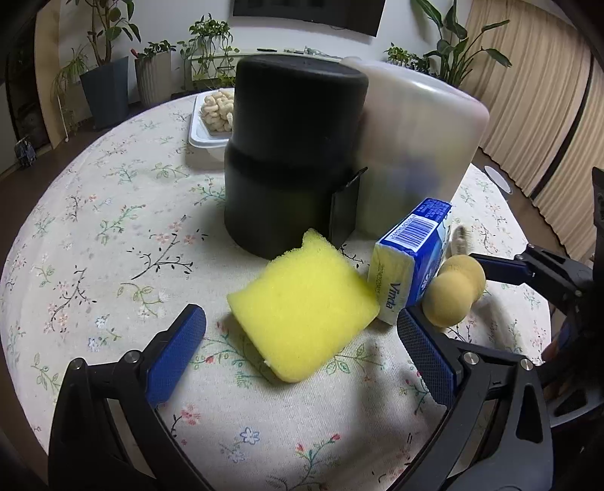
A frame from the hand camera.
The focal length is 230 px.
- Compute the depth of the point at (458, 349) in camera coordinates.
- Roughly 2.7 in
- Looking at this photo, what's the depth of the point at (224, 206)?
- Roughly 6.9 in
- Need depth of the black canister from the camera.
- Roughly 4.0 in
